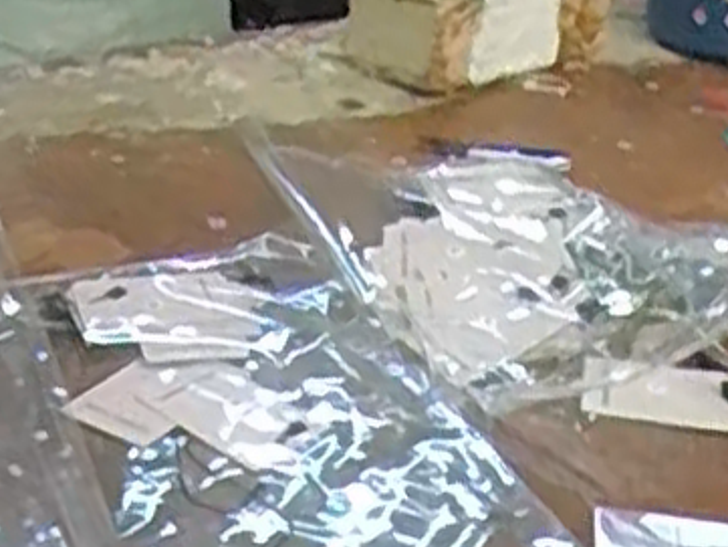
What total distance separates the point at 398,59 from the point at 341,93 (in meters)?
0.071

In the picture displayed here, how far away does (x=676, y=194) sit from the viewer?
0.855 m

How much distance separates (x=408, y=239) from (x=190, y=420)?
19.4 cm

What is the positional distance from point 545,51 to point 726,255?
1.094ft

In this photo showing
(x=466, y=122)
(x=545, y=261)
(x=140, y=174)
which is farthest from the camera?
(x=466, y=122)

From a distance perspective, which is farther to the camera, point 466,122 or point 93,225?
point 466,122

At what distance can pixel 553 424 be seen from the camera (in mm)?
619

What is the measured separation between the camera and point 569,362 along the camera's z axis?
650 mm

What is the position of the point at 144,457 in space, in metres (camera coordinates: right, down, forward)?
(-0.096, 0.080, 0.569)

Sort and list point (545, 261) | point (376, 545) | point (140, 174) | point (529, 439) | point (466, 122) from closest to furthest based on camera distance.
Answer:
1. point (376, 545)
2. point (529, 439)
3. point (545, 261)
4. point (140, 174)
5. point (466, 122)

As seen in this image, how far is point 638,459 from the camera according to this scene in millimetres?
604

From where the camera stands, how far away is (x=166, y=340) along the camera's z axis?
2.122ft

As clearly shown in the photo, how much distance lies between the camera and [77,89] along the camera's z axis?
36.55 inches

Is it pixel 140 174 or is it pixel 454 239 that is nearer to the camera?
pixel 454 239

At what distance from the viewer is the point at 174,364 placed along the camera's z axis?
0.639m

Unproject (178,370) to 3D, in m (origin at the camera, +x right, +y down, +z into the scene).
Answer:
(-0.090, 0.047, 0.634)

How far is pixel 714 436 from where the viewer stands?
0.623 metres

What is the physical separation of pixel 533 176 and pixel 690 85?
0.297 metres

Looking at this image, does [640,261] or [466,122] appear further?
[466,122]

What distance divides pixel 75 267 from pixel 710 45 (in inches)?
22.99

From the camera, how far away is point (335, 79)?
0.975m

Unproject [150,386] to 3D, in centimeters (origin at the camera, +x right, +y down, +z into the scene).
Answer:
(-10.3, 5.4, 62.5)

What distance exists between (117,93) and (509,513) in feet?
1.594
